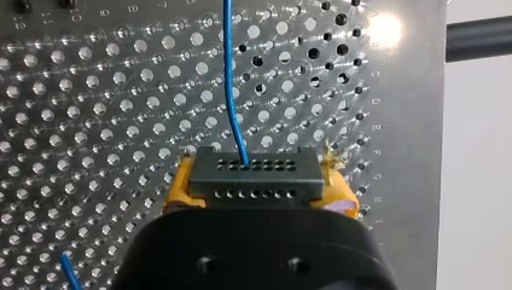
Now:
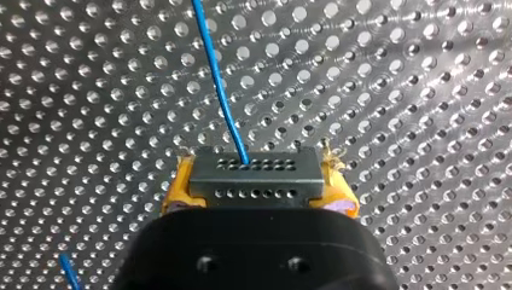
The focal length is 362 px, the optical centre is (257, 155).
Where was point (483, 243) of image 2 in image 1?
out of view
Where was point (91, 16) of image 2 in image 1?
out of view
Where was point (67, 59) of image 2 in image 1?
out of view
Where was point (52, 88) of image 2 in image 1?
out of view
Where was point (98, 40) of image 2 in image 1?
out of view
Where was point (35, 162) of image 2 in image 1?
out of view
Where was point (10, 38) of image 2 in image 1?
out of view
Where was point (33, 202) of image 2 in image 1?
out of view
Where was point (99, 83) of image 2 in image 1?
out of view
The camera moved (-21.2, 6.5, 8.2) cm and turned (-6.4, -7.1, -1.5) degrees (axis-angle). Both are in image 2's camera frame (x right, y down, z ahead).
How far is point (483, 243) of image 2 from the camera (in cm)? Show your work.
Match in image 1: out of view, so can't triangulate
Depth by eye ≈ 30.5 cm
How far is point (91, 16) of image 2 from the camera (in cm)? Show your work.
Match in image 1: out of view, so can't triangulate
Depth by eye ≈ 27.0 cm
